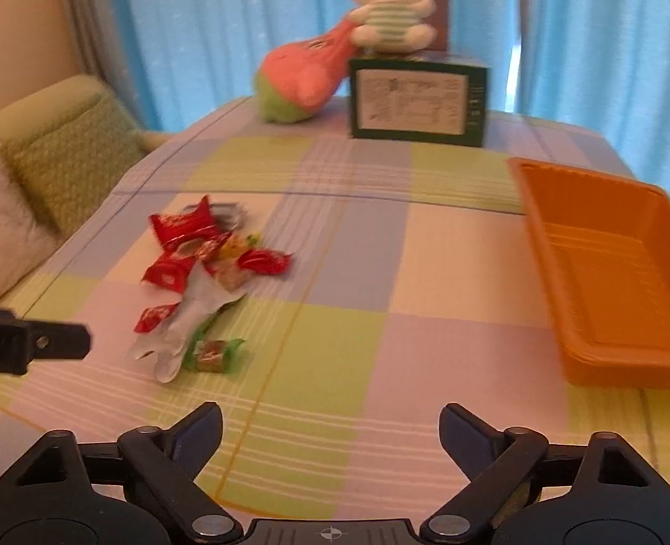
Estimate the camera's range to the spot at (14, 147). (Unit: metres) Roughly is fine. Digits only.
0.89
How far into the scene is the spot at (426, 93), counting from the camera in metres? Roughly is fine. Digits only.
0.53
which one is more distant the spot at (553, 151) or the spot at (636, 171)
spot at (636, 171)
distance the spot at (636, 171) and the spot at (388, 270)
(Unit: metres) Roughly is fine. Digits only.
0.74
